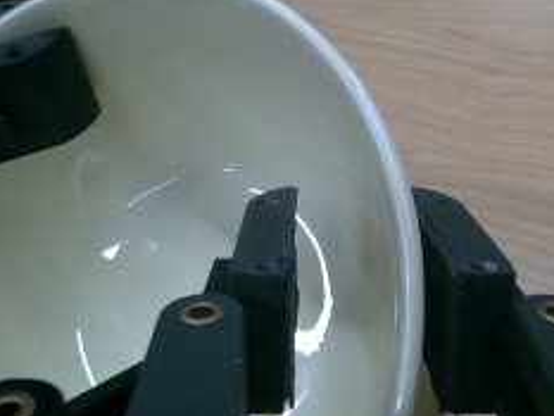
Can you tell how far the bowl located at [103, 272] is from the camera? Tell me briefly. Answer: Somewhere near 13.8 cm.
What's the distance from my viewpoint to the spot at pixel [48, 224]? Answer in a sentence. Answer: It's roughly 13.0 cm from the lens.
Between the spot at pixel [153, 108] and the spot at pixel [429, 295], which is further from where the shot was taken? Answer in a sentence. Answer: The spot at pixel [153, 108] is deeper.
Okay, the spot at pixel [32, 136] versus the spot at pixel [189, 146]: which one's closer to the camera? Answer in a sentence. Answer: That's the spot at pixel [32, 136].
